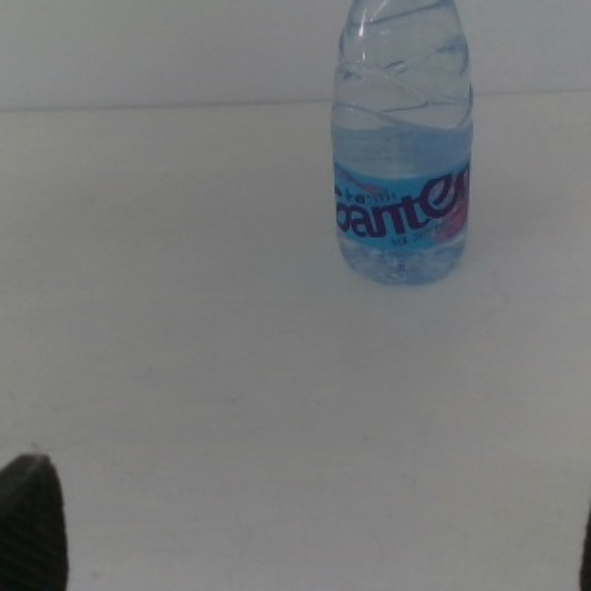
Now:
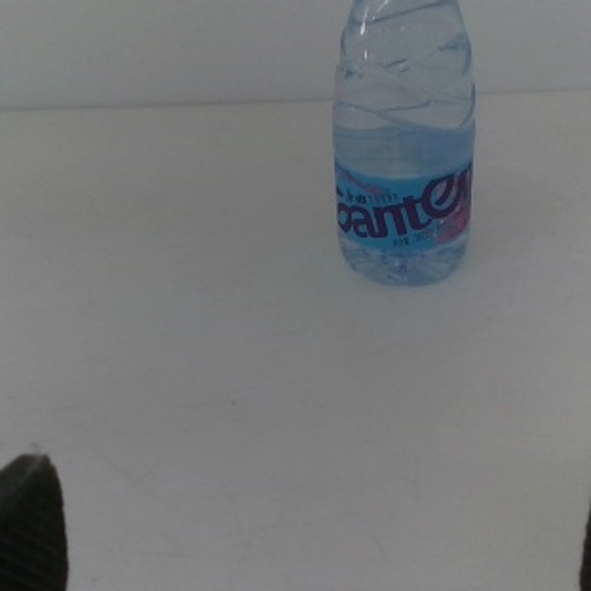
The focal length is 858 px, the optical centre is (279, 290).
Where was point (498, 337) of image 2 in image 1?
[496, 336]
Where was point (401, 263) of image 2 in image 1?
[400, 262]
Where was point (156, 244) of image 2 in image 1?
[156, 244]
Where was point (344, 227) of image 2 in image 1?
[343, 226]
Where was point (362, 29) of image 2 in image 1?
[360, 31]
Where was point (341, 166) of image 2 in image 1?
[340, 166]
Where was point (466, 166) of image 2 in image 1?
[464, 166]
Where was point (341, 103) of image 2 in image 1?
[340, 104]
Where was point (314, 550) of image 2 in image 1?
[313, 546]
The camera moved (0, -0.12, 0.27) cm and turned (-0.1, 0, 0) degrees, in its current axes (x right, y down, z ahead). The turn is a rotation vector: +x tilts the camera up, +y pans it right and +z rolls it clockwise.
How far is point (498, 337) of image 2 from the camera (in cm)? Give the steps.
In image 1: (496, 336)
Lens distortion: small
With the camera's turn undone = (496, 336) rotated by (0.1, 0, 0) degrees = (496, 334)
Parallax in y = 334 − 337 = -3 px, too small to triangulate
Estimated depth ≈ 38.1 cm
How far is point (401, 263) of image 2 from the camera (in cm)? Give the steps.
In image 1: (400, 262)
Lens distortion: small
With the camera's turn undone = (400, 262) rotated by (0.1, 0, 0) degrees = (400, 261)
Parallax in y = 261 − 263 = -2 px, too small to triangulate
Estimated depth ≈ 40.0 cm
